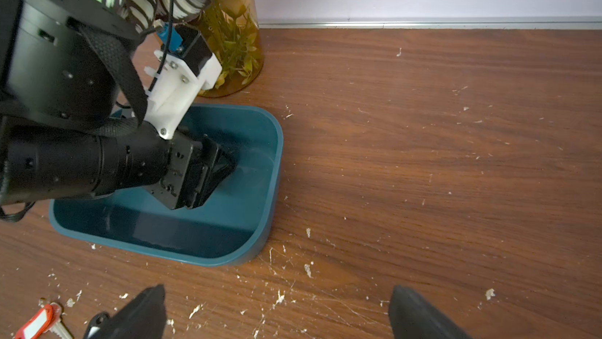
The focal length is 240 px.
hey, quick one: which side does the red-tagged key at 47,317 need to scoot toward to be centred horizontally in the picture? Answer: right
Moving the red-tagged key at 47,317 horizontally to reach the plant pot at 228,24: right or left? Answer: right
Picture the gripper moving 22 centimetres forward the way it points: would its fingertips end up short of the red-tagged key at 47,317? Return a boolean. Answer: false
In the image, is the red-tagged key at 47,317 down or up with respect to the plant pot at 228,24? Answer: down
